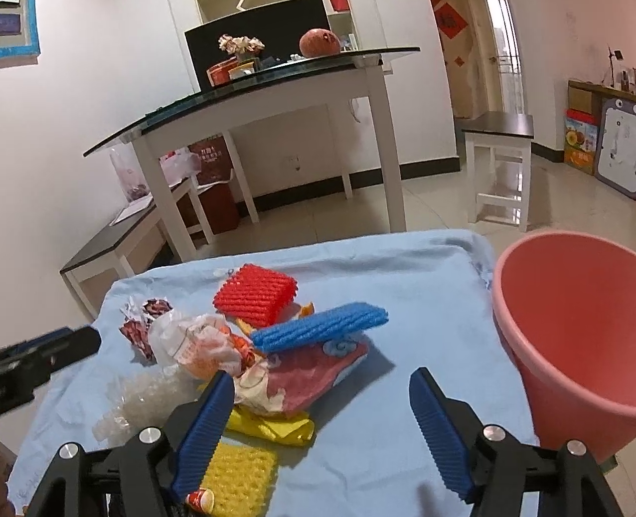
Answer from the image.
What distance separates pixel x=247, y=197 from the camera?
roughly 1.77 metres

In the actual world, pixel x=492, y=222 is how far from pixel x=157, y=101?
roughly 1.96 metres

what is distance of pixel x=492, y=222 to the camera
roughly 1.27 metres

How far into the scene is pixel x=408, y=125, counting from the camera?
roughly 1.78 metres

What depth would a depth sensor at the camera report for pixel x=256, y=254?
roughly 0.38 metres

